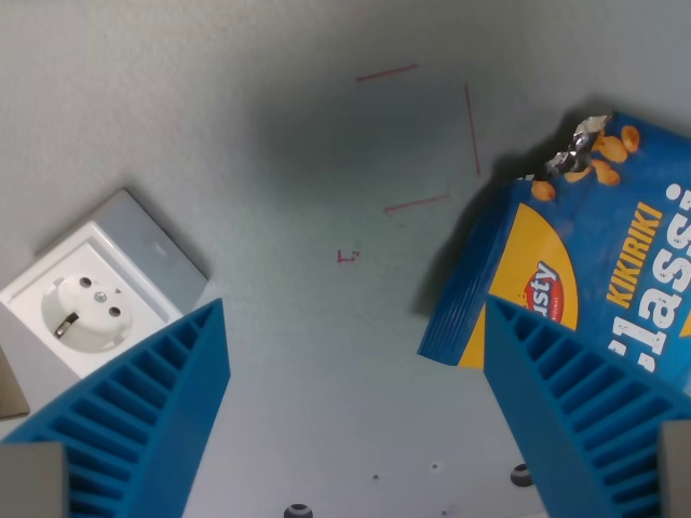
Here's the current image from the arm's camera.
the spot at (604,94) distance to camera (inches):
12
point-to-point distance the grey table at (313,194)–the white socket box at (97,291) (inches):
4
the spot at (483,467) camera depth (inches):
16
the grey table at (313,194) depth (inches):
13
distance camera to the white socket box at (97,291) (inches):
12
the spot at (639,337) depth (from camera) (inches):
13
